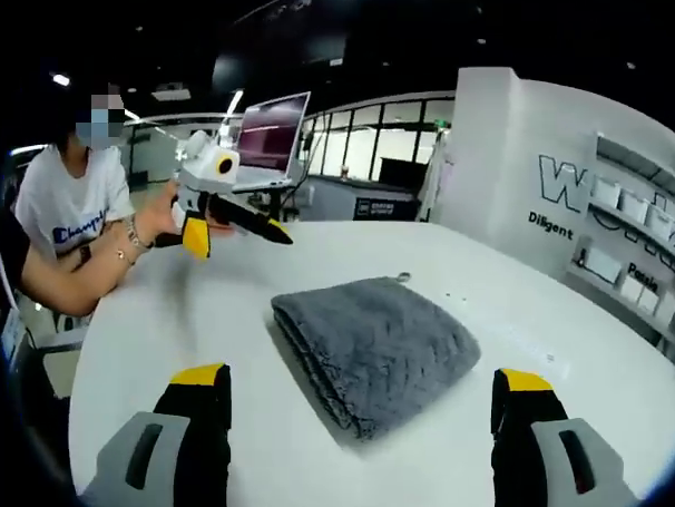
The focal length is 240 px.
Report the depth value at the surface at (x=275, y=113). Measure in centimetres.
The distance from the camera to the surface at (x=275, y=113) comes out to 57.8 cm.
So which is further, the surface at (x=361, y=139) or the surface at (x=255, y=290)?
Between the surface at (x=361, y=139) and the surface at (x=255, y=290), the more distant from the lens is the surface at (x=361, y=139).
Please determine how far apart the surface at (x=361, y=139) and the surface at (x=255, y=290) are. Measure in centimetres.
The straight-line distance between the surface at (x=361, y=139) and the surface at (x=255, y=290) is 486.5 cm.
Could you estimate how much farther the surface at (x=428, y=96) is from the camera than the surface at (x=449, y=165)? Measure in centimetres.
The depth gap between the surface at (x=449, y=165) and the farther surface at (x=428, y=96) is 69.6 cm.
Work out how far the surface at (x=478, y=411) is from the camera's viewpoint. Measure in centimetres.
The surface at (x=478, y=411) has a depth from the camera of 16.7 cm.
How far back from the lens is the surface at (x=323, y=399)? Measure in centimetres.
The estimated depth of the surface at (x=323, y=399) from the camera is 17.3 cm.
